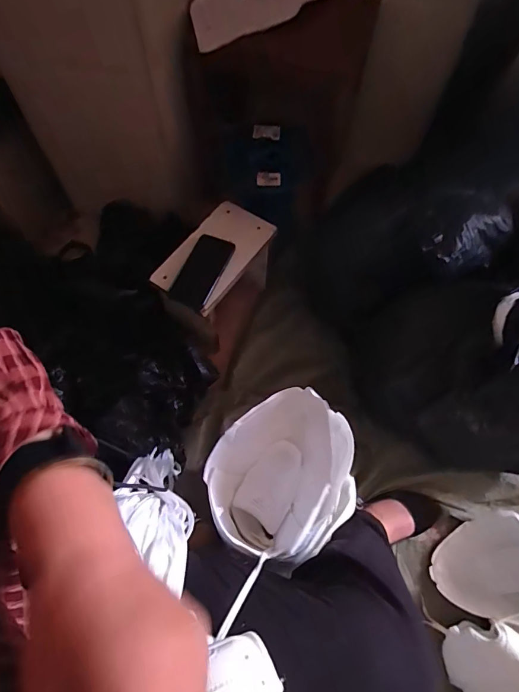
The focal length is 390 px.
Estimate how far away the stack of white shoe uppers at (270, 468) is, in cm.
54.8
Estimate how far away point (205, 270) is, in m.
0.793
